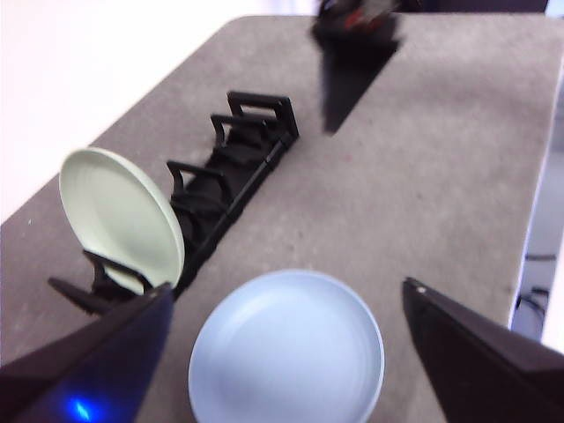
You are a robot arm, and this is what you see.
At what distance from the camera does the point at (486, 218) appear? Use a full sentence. The camera is separated from the point at (486, 218) by 0.482m.
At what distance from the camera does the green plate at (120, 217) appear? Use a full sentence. The camera is separated from the green plate at (120, 217) by 0.503m.
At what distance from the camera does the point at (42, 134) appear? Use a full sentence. The camera is separated from the point at (42, 134) by 0.732m.
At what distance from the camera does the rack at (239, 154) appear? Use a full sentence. The camera is separated from the rack at (239, 154) by 0.646m.
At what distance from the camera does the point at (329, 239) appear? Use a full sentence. The camera is separated from the point at (329, 239) by 0.515m.
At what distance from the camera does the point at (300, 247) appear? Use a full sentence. The camera is separated from the point at (300, 247) by 0.518m.
